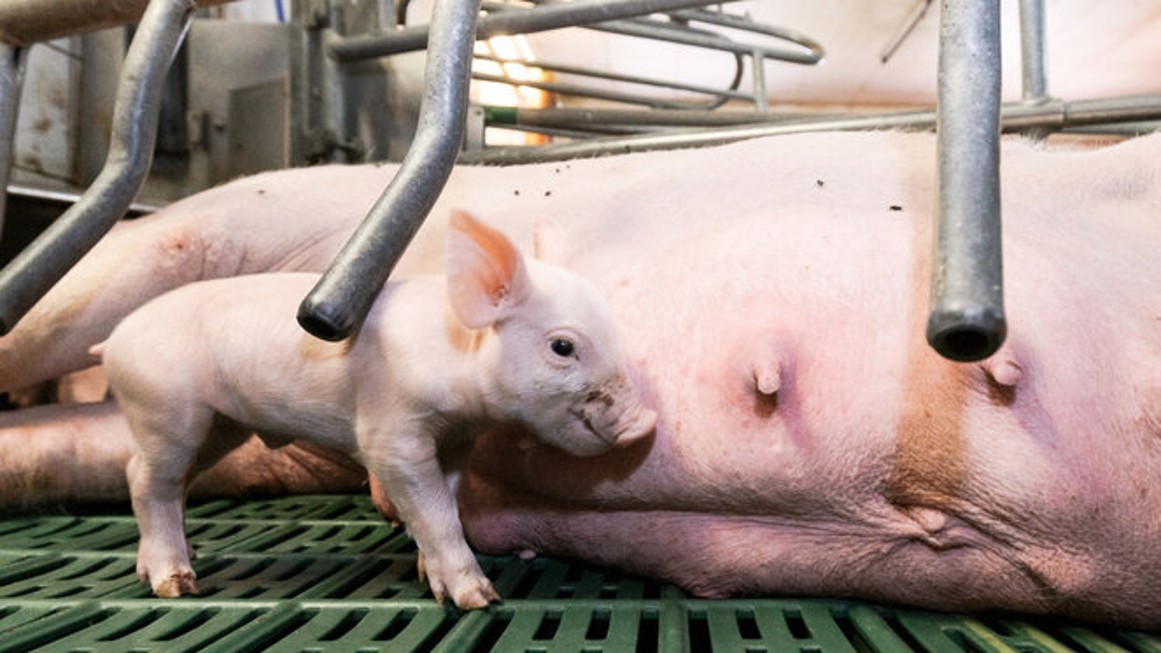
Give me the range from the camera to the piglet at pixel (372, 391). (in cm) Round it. 68 cm
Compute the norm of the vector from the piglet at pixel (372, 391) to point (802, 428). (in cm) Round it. 24 cm
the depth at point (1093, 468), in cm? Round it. 64 cm
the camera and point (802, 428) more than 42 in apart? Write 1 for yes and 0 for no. 0
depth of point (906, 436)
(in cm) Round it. 66 cm
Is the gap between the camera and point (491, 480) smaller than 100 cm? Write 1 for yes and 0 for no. 1
